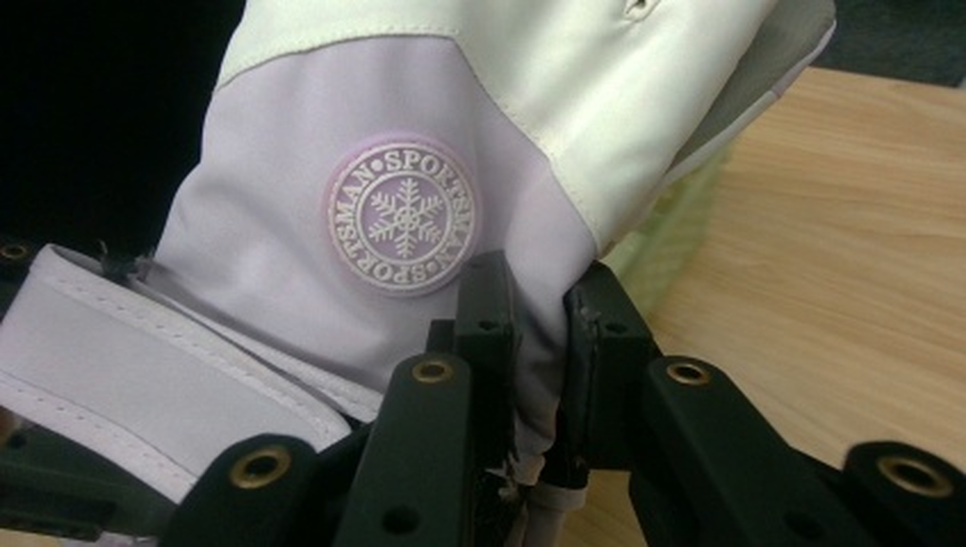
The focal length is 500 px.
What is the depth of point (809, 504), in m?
0.048
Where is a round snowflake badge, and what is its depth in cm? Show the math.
Position in the image: (402, 215)
Edge pixels: (400, 142), (400, 292)
Size in pixels = 292 − 142 = 150 px
True size ≈ 2.8 cm
Depth = focal length × true size / size in pixels = 500 × 2.8 / 150 = 9.3 cm
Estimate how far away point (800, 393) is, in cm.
23.7
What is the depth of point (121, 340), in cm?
8.7
